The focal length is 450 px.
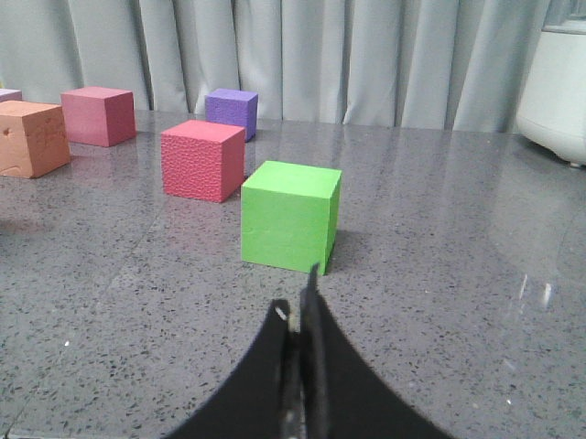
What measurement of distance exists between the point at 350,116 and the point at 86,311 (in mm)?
579

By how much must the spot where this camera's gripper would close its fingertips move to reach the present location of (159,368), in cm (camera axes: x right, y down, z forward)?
(-6.9, 4.8, 11.2)

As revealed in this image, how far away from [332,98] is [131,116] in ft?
1.060

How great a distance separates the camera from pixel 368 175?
52.9 cm

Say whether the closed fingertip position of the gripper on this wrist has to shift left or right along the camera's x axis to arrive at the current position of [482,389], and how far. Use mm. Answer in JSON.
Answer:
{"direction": "right", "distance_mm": 93}

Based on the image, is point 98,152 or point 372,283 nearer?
point 372,283

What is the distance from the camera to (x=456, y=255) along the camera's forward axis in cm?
35.7

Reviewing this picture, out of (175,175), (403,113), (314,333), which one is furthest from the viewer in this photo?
(403,113)

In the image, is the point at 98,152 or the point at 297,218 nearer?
the point at 297,218

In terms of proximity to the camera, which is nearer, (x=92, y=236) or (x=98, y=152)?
(x=92, y=236)

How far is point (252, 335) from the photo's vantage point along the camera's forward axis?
0.255m

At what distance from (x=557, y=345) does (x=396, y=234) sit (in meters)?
0.149

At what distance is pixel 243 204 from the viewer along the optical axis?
12.29 inches

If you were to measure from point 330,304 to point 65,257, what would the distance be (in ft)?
0.620

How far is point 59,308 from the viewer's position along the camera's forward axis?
0.877 feet

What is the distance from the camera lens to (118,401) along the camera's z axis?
20.8 cm

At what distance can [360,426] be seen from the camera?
2.48 inches

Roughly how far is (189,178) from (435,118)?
493mm

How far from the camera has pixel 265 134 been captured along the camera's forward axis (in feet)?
2.199

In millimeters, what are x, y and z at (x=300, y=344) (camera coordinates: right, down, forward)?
(2, 28, 95)

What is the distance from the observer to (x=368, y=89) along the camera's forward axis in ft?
2.420

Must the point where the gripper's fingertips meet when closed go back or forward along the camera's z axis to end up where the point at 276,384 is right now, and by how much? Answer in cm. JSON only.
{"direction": "back", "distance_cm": 4.1}

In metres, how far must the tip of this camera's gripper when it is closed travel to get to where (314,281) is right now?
0.016

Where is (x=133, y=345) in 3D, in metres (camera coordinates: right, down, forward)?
(-0.084, 0.073, 0.243)

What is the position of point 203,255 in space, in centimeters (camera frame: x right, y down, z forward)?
(-6.4, 3.4, 33.3)

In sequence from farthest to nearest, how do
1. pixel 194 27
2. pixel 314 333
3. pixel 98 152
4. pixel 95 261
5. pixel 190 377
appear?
pixel 194 27
pixel 98 152
pixel 95 261
pixel 190 377
pixel 314 333

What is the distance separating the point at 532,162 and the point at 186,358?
0.559 metres
